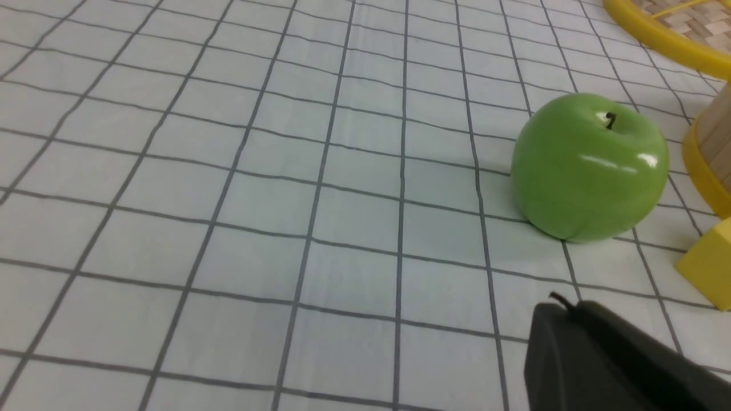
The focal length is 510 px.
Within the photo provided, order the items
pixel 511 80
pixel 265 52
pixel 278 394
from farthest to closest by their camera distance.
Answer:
pixel 511 80 → pixel 265 52 → pixel 278 394

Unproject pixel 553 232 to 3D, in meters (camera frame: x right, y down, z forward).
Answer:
(0.104, 0.011, 0.291)

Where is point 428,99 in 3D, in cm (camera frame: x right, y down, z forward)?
(4.3, -8.2, 37.6)

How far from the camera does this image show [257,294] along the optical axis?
23.8 centimetres

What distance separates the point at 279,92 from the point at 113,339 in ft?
0.642

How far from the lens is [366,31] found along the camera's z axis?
1.405 feet

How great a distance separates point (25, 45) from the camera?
0.331 m

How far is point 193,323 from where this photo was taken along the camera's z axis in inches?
8.73

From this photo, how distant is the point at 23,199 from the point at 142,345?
0.337 ft

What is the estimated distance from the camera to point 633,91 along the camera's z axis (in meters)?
0.443

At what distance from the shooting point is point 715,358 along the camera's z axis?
26.2 cm

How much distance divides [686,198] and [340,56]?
264 mm

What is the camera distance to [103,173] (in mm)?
269

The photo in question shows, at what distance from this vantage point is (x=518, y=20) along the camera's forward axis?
19.70 inches

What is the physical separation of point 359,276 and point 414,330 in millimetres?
38

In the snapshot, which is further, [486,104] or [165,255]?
[486,104]

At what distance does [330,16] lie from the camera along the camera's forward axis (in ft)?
1.422

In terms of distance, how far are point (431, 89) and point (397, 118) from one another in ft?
0.170

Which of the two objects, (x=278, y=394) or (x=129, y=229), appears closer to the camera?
(x=278, y=394)

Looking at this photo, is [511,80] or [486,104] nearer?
[486,104]

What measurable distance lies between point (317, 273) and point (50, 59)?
0.229 meters

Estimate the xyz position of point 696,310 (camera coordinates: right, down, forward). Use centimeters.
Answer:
(17.8, 5.4, 28.2)

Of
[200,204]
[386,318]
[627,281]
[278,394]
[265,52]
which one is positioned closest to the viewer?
[278,394]
